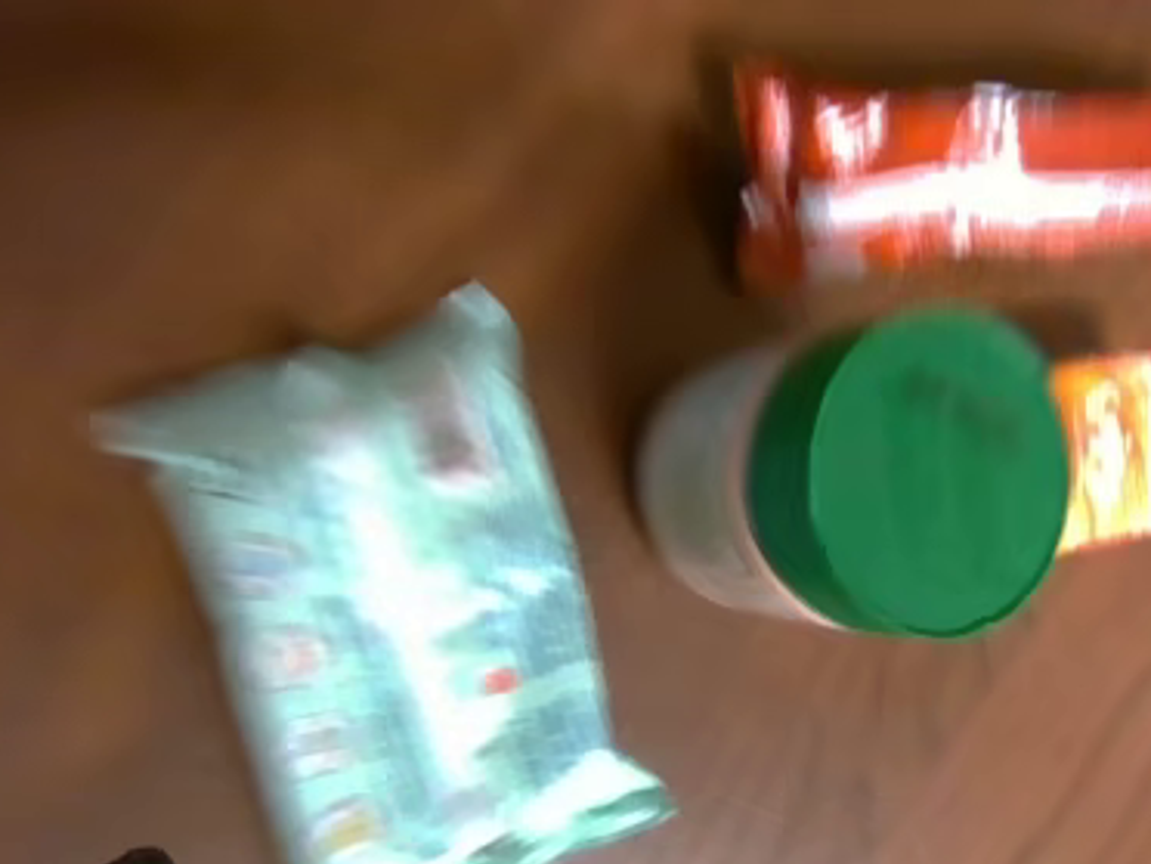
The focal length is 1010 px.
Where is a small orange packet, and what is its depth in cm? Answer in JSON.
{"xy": [1124, 441], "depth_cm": 29.5}
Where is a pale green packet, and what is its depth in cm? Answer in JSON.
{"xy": [394, 651], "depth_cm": 23.0}
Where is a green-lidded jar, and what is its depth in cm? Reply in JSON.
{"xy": [905, 478], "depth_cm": 19.9}
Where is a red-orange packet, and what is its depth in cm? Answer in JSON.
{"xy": [969, 171], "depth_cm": 27.7}
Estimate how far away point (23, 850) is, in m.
0.217
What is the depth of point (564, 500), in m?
0.266
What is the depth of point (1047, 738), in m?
0.334
